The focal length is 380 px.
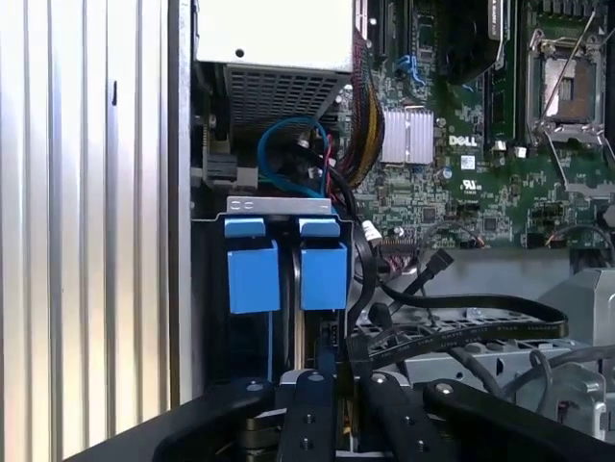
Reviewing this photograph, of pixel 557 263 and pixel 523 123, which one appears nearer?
pixel 523 123

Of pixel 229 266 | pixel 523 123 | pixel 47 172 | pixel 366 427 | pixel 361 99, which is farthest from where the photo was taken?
pixel 523 123

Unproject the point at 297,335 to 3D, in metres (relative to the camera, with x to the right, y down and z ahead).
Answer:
(-0.005, 0.045, 0.170)

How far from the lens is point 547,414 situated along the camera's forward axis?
21.9 cm

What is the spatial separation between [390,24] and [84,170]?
26.7cm

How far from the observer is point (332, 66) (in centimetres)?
15.2

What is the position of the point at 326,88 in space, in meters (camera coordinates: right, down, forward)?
(0.008, -0.066, 0.169)

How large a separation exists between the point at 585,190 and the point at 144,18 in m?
0.381

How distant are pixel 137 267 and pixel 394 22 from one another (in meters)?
0.283

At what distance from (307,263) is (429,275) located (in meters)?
0.165

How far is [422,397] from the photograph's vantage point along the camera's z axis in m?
0.107

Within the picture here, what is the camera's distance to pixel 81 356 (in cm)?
29.2

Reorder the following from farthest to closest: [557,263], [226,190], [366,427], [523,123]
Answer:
[557,263] > [523,123] > [226,190] > [366,427]

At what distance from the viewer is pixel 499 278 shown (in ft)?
1.136

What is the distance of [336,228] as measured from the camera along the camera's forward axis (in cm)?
16.0

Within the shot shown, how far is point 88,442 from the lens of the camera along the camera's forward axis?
0.968 feet

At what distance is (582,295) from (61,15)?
0.434 metres

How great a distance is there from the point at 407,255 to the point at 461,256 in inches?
2.43

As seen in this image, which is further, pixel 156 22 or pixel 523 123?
pixel 523 123

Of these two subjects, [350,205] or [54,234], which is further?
[54,234]

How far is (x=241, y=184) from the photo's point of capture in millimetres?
208

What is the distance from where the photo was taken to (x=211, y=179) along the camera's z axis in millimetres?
172

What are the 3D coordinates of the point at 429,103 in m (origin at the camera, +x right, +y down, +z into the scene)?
(0.100, -0.109, 0.313)
